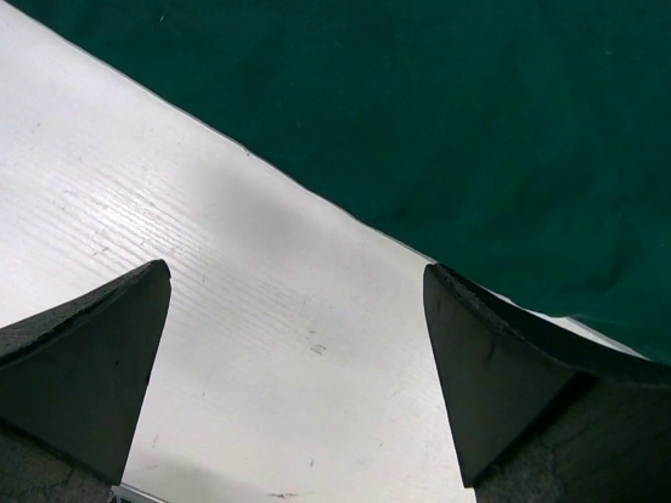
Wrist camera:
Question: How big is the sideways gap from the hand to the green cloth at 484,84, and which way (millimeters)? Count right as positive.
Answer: 101

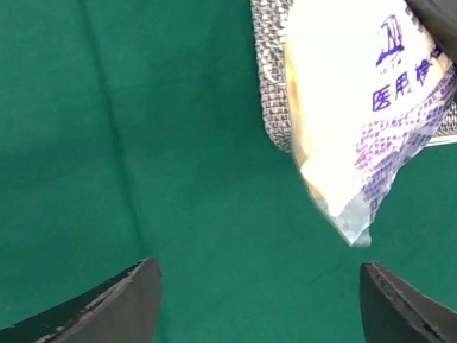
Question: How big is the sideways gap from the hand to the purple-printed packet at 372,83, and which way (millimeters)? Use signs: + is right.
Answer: 34

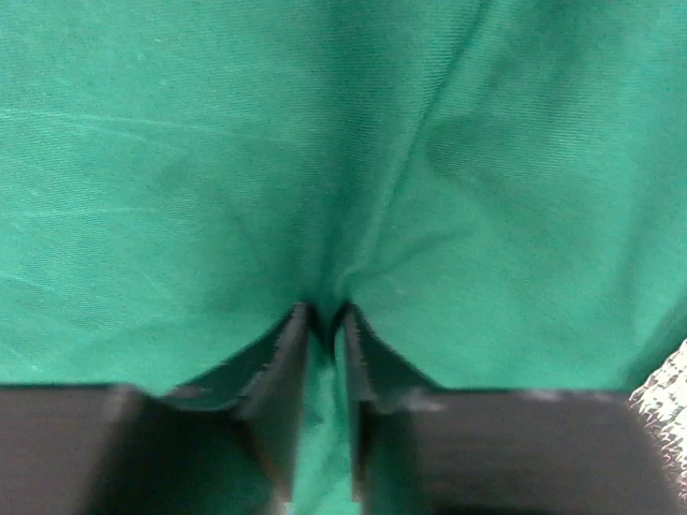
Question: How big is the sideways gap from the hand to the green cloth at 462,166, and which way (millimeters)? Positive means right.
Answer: 41

